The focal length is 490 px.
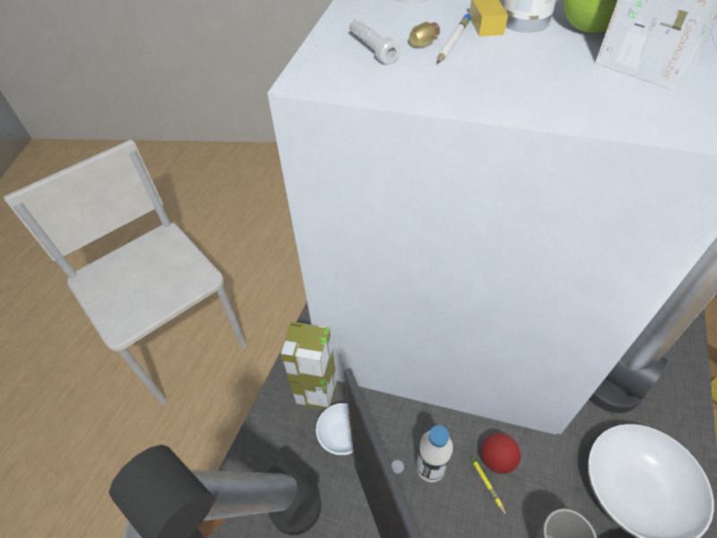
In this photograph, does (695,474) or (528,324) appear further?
(695,474)

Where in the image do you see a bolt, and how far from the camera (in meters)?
(375, 42), 0.528 meters

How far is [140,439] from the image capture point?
1.867 m

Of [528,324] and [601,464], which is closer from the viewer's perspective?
[528,324]

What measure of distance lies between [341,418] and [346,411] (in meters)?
0.018

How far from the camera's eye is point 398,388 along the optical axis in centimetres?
93.2

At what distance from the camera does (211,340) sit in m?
2.136

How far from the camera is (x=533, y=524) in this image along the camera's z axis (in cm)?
80.8

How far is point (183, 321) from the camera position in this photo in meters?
2.203

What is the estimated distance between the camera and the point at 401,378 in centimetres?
89.8

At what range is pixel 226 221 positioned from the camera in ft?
8.514

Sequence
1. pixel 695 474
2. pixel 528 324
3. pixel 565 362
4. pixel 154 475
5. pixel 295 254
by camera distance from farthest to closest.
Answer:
pixel 295 254, pixel 695 474, pixel 565 362, pixel 528 324, pixel 154 475

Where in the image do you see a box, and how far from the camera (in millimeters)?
(310, 365), 806 millimeters

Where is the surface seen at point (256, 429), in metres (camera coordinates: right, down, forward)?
(-0.192, 0.303, 0.922)

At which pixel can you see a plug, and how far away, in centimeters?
(424, 34), 53.5 centimeters

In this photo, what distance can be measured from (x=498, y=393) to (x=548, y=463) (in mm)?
165

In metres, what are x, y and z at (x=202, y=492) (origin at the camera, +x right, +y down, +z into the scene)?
(-0.147, 0.210, 0.459)

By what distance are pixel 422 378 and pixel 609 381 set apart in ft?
1.142

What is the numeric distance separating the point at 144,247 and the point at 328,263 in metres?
1.416

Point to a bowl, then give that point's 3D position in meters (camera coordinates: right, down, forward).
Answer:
[335, 429], at (-0.043, 0.300, 0.913)

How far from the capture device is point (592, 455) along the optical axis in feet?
2.752
